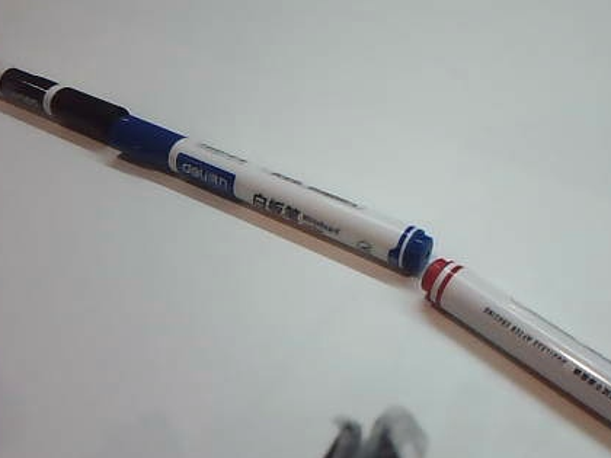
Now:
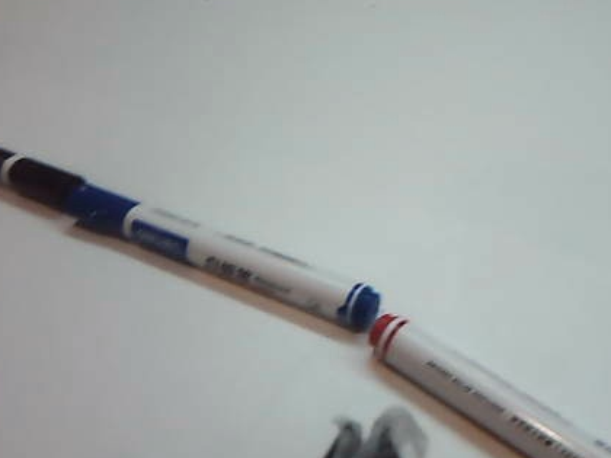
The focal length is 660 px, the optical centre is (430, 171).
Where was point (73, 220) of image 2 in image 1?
[117, 152]
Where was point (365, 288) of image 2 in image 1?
[417, 232]
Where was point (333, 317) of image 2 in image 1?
[384, 260]
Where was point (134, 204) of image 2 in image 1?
[179, 138]
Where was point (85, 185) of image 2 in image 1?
[128, 117]
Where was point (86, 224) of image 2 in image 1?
[130, 157]
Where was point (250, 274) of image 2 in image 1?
[299, 213]
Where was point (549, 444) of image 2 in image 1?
out of view
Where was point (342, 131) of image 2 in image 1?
[389, 71]
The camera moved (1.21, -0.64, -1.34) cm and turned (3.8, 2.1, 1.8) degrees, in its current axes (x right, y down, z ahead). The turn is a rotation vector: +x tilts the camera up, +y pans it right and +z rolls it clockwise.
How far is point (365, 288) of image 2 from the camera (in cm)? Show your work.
Same point in image 1: (417, 232)
Lens distortion: small
Without the rotation = (417, 232) rotated by (-3.8, -2.1, -1.8) degrees = (395, 277)
Parallax in x = 395 - 365 = 30 px
Pixels from centre = 395 - 430 = -35 px
Depth = (focal length × move right - pixels from centre × move ahead) / parallax = (660 × 1.21 - (-35) × (-1.34)) / 30 = (798.6 - 46.9) / 30 = 751.7 / 30 = 25.1 cm
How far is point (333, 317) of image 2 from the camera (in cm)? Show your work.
Same point in image 1: (384, 260)
Lens distortion: small
Without the rotation = (384, 260) rotated by (-3.8, -2.1, -1.8) degrees = (363, 307)
Parallax in x = 363 - 333 = 30 px
Pixels from centre = 363 - 430 = -67 px
Depth = (focal length × move right - pixels from centre × move ahead) / parallax = (660 × 1.21 - (-67) × (-1.34)) / 30 = (798.6 - 89.78) / 30 = 708.82 / 30 = 23.6 cm
